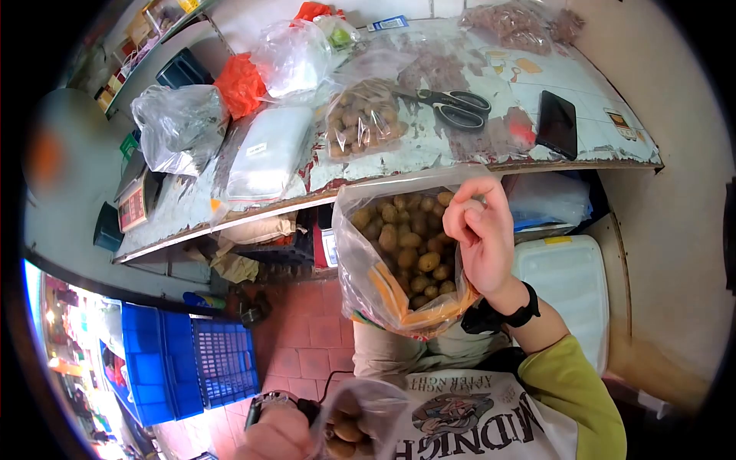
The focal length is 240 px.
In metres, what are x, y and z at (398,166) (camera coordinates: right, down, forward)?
(0.019, -0.097, 0.312)

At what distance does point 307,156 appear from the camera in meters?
0.345

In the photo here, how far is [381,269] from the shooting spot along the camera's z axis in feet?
0.873

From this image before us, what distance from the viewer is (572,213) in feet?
1.717

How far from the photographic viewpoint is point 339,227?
0.851 ft

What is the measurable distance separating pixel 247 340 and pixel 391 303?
108.6 centimetres

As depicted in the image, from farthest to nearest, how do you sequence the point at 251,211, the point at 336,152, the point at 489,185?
the point at 251,211, the point at 336,152, the point at 489,185

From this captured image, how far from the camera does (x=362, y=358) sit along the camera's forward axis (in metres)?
0.448

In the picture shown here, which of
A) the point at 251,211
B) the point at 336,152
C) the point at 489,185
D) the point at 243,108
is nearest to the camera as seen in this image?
the point at 489,185

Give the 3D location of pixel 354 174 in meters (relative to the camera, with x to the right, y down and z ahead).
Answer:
(-0.043, -0.088, 0.320)

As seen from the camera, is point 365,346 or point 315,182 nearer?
point 315,182

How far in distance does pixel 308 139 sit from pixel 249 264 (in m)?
0.927

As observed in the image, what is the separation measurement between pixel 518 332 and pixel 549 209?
47.0 centimetres

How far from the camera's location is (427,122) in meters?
0.332

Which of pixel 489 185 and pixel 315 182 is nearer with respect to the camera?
pixel 489 185

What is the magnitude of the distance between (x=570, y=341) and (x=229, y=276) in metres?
1.311

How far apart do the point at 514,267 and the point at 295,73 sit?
76.4 centimetres

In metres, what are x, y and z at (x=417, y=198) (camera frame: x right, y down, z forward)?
(0.048, -0.056, 0.339)

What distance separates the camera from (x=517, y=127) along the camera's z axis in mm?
308

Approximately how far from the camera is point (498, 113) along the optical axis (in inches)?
12.55

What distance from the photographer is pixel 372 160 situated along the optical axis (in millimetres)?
322

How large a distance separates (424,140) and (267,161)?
24.3cm
